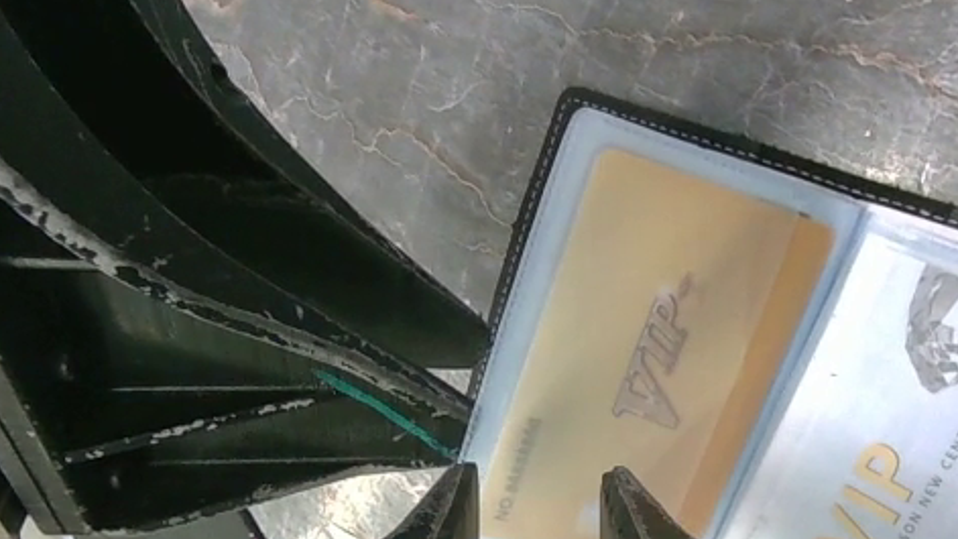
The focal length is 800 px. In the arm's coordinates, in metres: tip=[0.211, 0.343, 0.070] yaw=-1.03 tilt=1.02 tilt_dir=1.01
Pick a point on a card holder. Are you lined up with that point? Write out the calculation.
Card holder: at (920, 407)
Spot straight below the gripper: (674, 456)
Offset right in the picture ~ 0.058 m
Offset up in the picture ~ 0.013 m
Picture right, in the arm's axes = (cos(yaw), sin(yaw)) = (cos(-1.03), sin(-1.03)) = (0.515, -0.857)
Picture up, in the arm's axes = (-sin(yaw), cos(yaw)) = (0.857, 0.515)
Move = offset right * picture right + offset up * picture up = 0.058 * (0.515, -0.857) + 0.013 * (0.857, 0.515) = (0.041, -0.043) m
Goal = tip + move = (0.211, 0.343) + (0.041, -0.043) = (0.252, 0.300) m
Length of the move = sqrt(0.041**2 + (-0.043)**2) = 0.059 m
Lined up (within 0.02 m)? 0.059 >= 0.02, so no
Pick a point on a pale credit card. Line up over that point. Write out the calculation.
Pale credit card: at (954, 432)
Spot straight below the gripper: (674, 456)
Offset right in the picture ~ 0.064 m
Offset up in the picture ~ 0.008 m
Picture right, in the arm's axes = (cos(yaw), sin(yaw)) = (cos(-1.03), sin(-1.03)) = (0.515, -0.857)
Picture up, in the arm's axes = (-sin(yaw), cos(yaw)) = (0.857, 0.515)
Move = offset right * picture right + offset up * picture up = 0.064 * (0.515, -0.857) + 0.008 * (0.857, 0.515) = (0.040, -0.051) m
Goal = tip + move = (0.211, 0.343) + (0.040, -0.051) = (0.251, 0.292) m
Length of the move = sqrt(0.040**2 + (-0.051)**2) = 0.065 m
Lined up already (within 0.02 m)? 0.065 >= 0.02, so no
